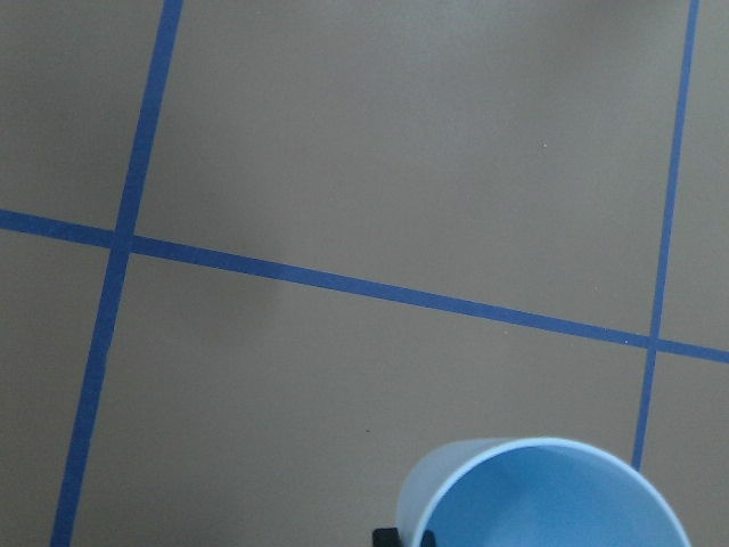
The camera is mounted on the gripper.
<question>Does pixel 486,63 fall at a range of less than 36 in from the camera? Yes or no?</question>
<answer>Yes</answer>
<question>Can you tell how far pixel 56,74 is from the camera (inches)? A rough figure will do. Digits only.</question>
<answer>11</answer>
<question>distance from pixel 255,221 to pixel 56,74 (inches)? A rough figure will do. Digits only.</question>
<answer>5</answer>
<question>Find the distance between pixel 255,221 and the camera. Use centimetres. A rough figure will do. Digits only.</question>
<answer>32</answer>
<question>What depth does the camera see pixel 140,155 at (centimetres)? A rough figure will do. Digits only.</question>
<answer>30</answer>
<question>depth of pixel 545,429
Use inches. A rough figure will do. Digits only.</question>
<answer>16</answer>
